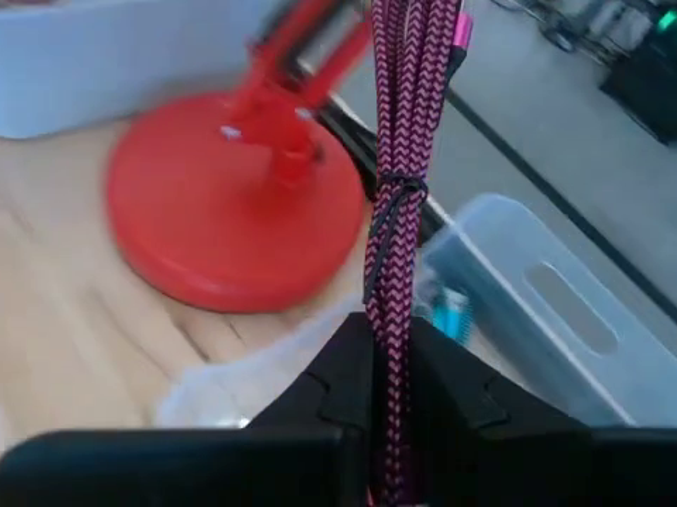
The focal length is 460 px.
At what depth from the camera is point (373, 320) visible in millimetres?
95

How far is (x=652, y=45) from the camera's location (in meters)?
2.364

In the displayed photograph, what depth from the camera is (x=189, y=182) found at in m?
0.252

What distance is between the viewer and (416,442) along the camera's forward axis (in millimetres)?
88

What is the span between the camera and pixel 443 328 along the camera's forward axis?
0.250 m

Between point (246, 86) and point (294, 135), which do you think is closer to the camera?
point (246, 86)

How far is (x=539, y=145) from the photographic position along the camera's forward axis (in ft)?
6.679

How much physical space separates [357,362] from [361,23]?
0.529 ft

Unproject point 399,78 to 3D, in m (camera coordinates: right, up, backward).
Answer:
(0.014, 0.040, -0.104)

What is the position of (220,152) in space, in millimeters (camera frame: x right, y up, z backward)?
(-68, 58, -267)

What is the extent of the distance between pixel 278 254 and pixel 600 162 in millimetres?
2273

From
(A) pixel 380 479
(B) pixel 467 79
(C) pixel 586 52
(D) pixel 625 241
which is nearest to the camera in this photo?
(A) pixel 380 479

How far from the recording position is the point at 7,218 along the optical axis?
0.789 feet

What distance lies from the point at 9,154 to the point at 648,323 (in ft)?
6.270

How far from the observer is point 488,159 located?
188.8cm

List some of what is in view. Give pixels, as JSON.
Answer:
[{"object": "pink braided USB cable", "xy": [388, 182]}]

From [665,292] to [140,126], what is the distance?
2056 millimetres

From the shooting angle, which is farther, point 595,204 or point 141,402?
point 595,204
